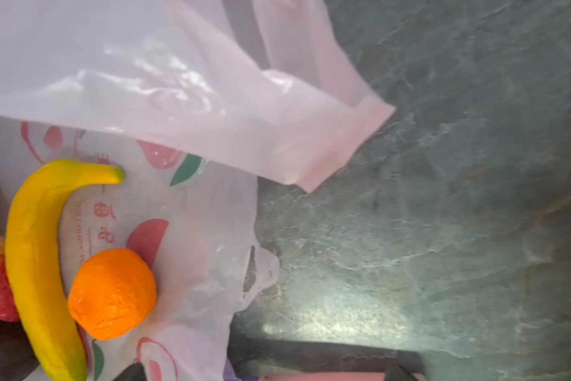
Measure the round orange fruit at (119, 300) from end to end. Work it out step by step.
True span ~ 5.8 cm
Edges: (83, 264), (141, 322)
Span in pixels = sqrt((141 - 83)**2 + (322 - 264)**2) = 82 px
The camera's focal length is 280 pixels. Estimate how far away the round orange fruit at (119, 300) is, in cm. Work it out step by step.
Distance = focal length * true span / span in pixels = 280 * 5.8 / 82 = 19.8 cm
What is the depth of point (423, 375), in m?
0.173
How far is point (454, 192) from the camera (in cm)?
15.6
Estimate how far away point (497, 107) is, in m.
0.145
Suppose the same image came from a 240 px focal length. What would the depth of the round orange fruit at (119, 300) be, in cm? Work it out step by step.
Distance = focal length * true span / span in pixels = 240 * 5.8 / 82 = 17.0 cm
